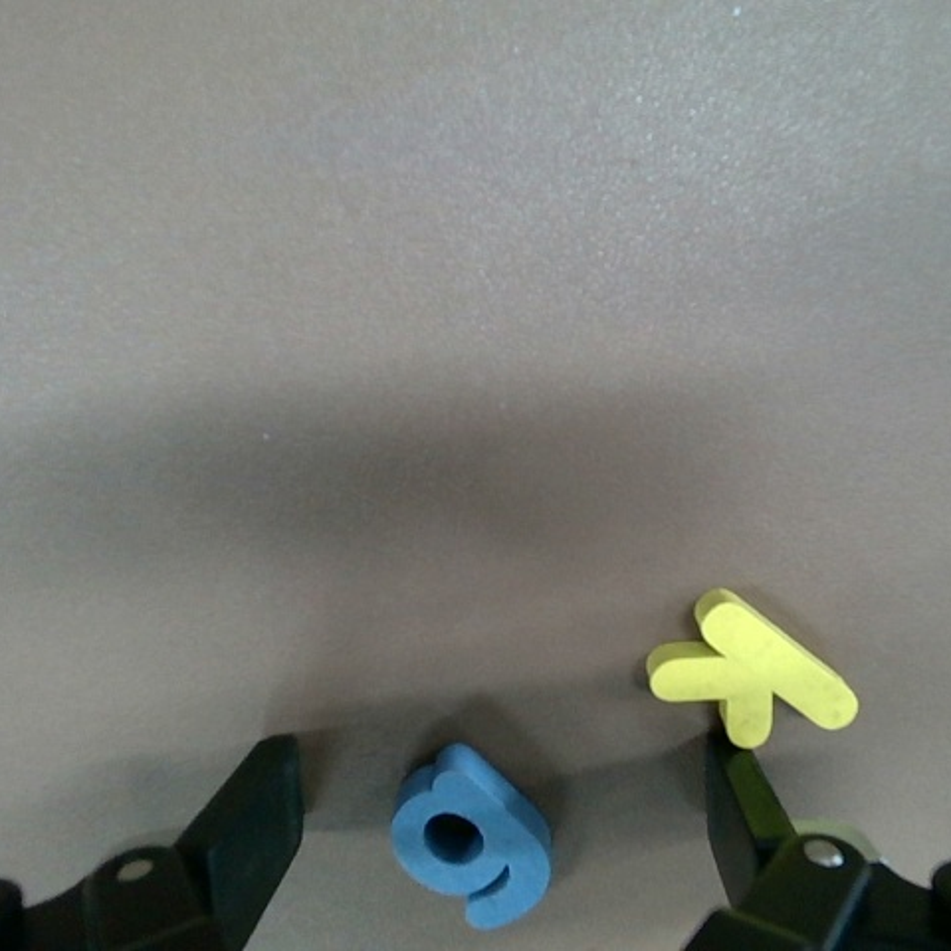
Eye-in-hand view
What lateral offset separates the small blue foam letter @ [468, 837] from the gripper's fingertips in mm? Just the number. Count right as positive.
-6
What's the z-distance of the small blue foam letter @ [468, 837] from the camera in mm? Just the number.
145
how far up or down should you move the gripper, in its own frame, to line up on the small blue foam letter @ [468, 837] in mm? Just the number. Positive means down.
6
